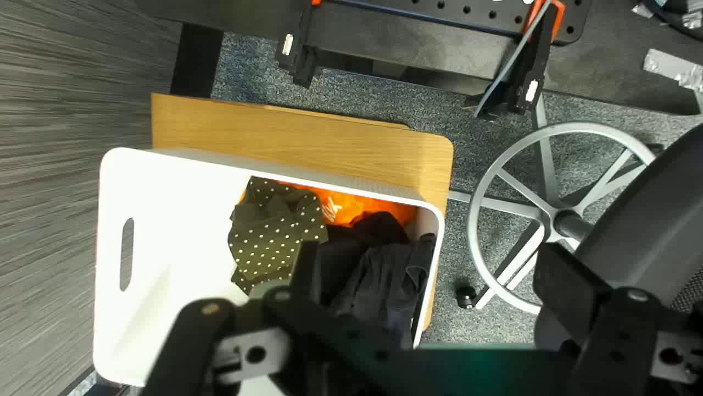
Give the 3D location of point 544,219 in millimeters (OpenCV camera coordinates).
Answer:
(503, 50, 1064)

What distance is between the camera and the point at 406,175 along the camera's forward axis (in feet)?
1.904

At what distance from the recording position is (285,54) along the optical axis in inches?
14.89

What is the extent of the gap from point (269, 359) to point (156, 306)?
567mm

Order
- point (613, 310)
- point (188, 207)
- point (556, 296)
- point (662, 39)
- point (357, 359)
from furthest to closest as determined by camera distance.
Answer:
point (188, 207), point (662, 39), point (556, 296), point (613, 310), point (357, 359)

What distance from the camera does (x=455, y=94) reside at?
3.870ft

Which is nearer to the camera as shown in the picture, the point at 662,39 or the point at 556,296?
the point at 556,296

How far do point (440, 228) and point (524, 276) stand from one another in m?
0.968

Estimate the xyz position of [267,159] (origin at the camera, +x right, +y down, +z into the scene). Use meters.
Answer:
(-0.126, -0.059, 0.587)

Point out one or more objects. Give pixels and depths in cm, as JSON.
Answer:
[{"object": "wooden tabletop", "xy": [274, 135], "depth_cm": 58.1}, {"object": "white plastic bin", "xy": [182, 193], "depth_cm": 60.1}]

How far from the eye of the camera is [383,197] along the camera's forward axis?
0.428m

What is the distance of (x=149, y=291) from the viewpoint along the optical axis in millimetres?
585

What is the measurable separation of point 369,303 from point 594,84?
35.4cm

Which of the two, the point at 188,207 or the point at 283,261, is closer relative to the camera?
the point at 283,261

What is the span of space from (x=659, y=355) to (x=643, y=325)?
1.04 inches

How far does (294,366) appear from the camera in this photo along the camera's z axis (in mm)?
114

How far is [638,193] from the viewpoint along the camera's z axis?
0.529 metres

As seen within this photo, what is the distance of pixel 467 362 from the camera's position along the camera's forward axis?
0.091 m
